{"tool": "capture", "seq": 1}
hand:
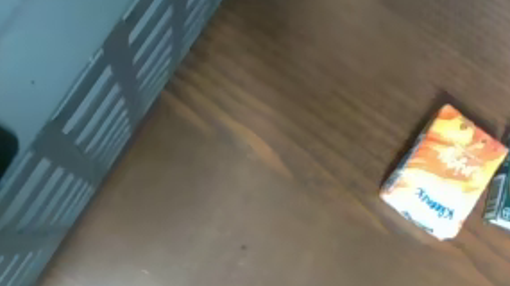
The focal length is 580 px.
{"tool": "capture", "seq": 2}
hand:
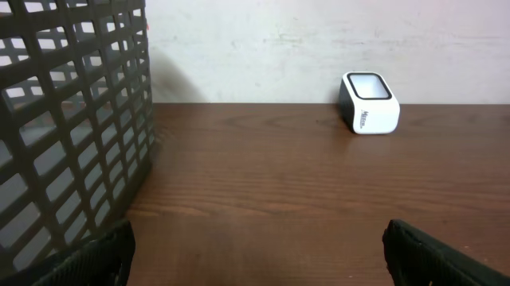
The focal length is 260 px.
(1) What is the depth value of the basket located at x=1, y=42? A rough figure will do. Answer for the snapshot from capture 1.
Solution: Its depth is about 179 mm.
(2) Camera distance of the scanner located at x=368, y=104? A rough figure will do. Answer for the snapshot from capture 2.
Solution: Maybe 473 mm.
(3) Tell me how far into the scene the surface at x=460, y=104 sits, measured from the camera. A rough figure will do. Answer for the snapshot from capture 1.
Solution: Estimated at 403 mm.
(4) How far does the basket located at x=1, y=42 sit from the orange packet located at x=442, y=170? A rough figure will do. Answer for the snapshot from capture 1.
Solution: Somewhere around 270 mm.
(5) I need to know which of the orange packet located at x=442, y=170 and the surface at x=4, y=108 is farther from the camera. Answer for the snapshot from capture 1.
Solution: That's the orange packet located at x=442, y=170.
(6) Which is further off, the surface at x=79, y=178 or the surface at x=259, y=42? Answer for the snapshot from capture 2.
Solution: That would be the surface at x=259, y=42.
